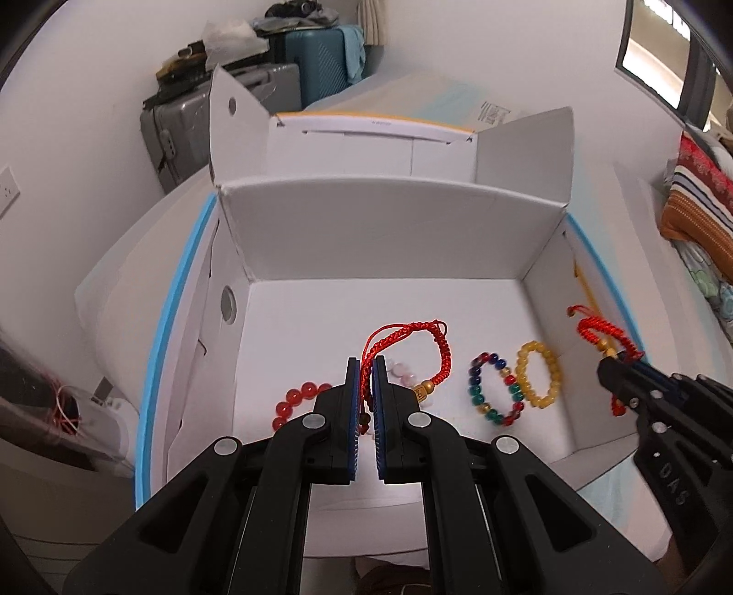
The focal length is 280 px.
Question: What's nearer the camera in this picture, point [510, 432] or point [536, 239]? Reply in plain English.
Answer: In the comparison between point [510, 432] and point [536, 239], the closer to the camera is point [510, 432].

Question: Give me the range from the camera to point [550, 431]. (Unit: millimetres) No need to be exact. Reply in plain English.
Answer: In this image, the depth of point [550, 431] is roughly 211 millimeters.

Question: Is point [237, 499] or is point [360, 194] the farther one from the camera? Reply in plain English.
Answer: Between point [237, 499] and point [360, 194], the more distant from the lens is point [360, 194].

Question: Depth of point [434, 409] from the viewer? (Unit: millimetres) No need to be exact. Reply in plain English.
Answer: The distance between the lens and point [434, 409] is 224 millimeters.

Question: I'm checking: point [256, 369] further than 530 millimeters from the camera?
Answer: No

